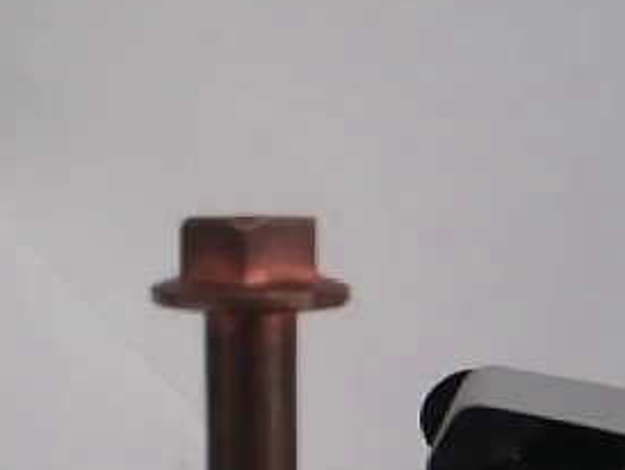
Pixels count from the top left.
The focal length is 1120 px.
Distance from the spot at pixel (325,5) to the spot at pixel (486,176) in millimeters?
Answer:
148 millimetres
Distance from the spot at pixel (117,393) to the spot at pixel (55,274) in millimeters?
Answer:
126 millimetres
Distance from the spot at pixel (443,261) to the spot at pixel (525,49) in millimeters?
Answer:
135 millimetres
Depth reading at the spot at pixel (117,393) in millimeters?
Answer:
690 millimetres
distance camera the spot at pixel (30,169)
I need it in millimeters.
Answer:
774 millimetres
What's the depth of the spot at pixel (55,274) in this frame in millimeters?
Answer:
776 millimetres
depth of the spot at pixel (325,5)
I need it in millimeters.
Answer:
715 millimetres
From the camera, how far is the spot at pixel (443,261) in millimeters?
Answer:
700 millimetres
